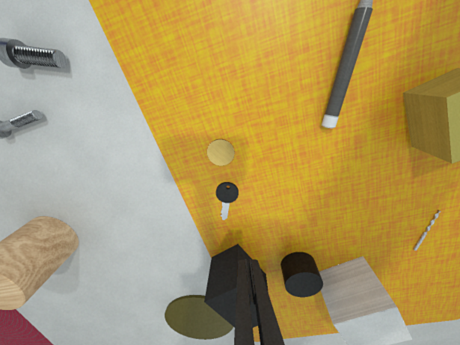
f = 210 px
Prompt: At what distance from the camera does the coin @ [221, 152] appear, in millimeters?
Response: 180 mm.

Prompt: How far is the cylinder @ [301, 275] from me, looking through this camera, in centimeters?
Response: The depth is 20.5 cm.

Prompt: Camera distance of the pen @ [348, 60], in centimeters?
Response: About 13.9 cm from the camera.

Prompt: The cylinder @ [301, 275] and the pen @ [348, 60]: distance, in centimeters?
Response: About 19.0 cm apart.

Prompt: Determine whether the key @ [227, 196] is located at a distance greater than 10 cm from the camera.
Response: yes

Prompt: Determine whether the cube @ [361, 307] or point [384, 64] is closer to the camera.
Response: Going with point [384, 64].

